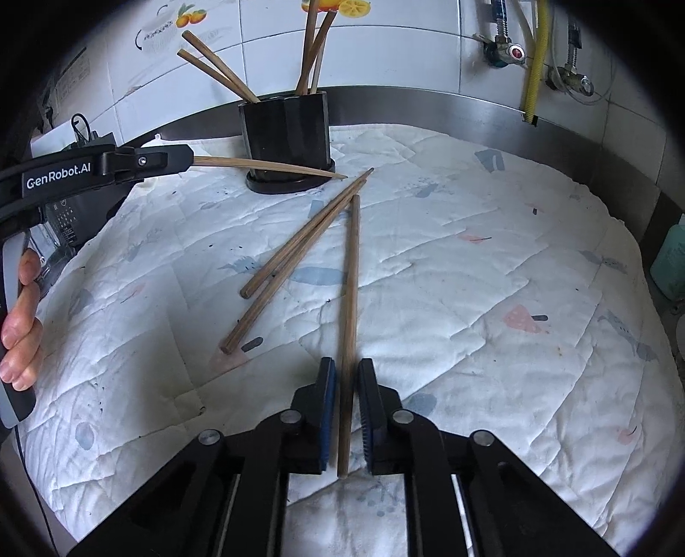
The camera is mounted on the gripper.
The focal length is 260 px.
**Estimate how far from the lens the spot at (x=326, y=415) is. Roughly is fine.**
~8 cm

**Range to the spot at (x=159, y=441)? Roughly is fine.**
~10 cm

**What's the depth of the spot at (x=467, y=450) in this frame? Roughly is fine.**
~6 cm

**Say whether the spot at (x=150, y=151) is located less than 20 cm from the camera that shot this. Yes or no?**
Yes

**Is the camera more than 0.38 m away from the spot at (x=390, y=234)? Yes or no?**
No

